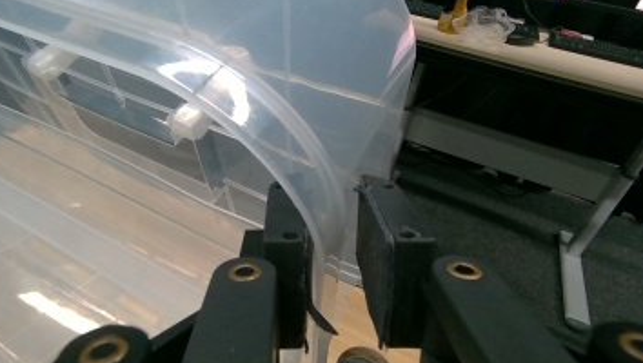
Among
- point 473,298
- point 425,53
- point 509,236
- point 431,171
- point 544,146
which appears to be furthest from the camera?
point 431,171

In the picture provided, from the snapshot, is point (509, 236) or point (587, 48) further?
point (509, 236)

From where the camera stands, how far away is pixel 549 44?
1.135 meters

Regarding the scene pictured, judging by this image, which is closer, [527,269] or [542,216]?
[527,269]

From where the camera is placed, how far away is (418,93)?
1598 millimetres

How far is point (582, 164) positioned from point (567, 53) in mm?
476

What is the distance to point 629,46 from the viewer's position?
1232 mm

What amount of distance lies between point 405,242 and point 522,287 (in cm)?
150.5

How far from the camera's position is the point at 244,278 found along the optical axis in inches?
2.83

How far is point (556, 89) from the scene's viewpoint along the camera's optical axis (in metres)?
0.849

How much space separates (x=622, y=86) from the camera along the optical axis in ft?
2.879

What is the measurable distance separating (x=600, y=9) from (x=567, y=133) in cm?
55.2

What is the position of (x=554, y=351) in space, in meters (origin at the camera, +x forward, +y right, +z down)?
(0.056, 0.032, 0.024)

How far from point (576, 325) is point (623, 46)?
33.77 inches

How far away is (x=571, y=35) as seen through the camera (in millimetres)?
1213

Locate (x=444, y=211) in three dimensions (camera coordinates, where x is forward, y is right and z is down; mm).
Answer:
(1671, 506, 124)

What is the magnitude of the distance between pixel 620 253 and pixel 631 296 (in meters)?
0.255

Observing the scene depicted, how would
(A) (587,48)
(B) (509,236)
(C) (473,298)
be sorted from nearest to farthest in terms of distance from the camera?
(C) (473,298), (A) (587,48), (B) (509,236)

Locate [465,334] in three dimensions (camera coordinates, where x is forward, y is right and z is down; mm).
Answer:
(61, 22, 23)

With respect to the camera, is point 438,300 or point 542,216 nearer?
point 438,300

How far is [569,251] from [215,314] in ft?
5.758

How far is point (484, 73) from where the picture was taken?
0.899 m

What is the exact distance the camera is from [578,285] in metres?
1.392
